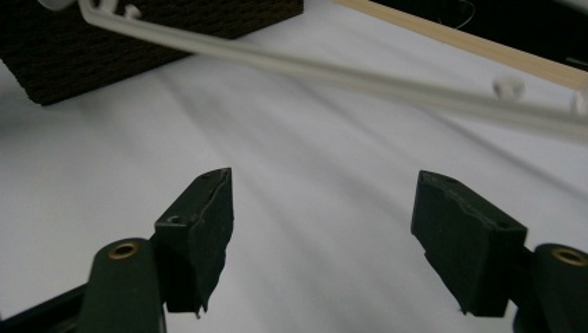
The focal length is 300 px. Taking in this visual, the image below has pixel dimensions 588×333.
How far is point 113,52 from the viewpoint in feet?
1.092

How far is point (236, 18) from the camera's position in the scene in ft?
1.323

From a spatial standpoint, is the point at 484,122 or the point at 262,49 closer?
the point at 484,122

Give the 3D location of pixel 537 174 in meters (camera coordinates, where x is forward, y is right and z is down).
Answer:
(0.238, 0.194, 0.006)

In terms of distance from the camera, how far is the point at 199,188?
8.6cm

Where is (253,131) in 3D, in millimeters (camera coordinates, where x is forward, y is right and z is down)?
(290, -39, -34)

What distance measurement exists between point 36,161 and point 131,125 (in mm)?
86

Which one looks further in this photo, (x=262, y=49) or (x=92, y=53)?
(x=262, y=49)

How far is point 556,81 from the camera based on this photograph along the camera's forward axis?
0.357 metres

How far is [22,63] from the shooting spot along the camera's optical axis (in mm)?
295

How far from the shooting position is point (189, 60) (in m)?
0.386

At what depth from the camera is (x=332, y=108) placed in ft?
1.012

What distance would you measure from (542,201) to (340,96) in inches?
7.72

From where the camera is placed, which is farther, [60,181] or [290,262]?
[60,181]

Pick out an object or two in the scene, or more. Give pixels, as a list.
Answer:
- hanger bar (333, 68)

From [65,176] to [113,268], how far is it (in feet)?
0.852

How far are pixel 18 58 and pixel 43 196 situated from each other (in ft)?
0.486

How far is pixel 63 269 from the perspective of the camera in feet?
0.668
